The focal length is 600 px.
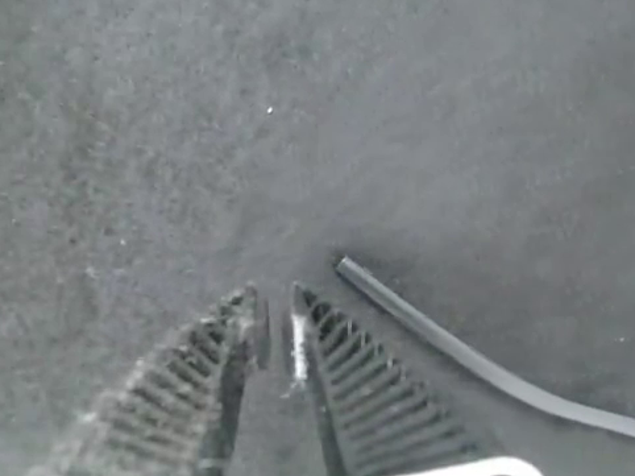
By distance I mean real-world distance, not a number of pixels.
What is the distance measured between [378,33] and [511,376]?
0.09m

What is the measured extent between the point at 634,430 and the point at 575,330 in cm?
3.3

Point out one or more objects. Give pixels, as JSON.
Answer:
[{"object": "thin black cord", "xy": [492, 377]}]

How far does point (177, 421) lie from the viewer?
89mm

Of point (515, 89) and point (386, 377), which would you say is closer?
point (386, 377)

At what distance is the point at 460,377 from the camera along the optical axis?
156 mm

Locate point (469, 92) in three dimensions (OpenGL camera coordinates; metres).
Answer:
(0.037, 0.035, -0.146)

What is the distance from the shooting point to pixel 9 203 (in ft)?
0.44

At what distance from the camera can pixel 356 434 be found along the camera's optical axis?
0.293 feet

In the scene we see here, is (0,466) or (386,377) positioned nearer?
(386,377)

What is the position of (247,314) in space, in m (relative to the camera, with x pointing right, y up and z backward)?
(-0.014, -0.015, -0.117)

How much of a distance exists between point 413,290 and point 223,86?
0.07 m

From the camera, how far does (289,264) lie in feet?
0.47

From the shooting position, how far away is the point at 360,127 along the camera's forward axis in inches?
5.65

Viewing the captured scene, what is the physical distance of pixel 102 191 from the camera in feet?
0.45

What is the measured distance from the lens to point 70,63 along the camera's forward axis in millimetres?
133

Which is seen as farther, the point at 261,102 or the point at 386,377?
the point at 261,102
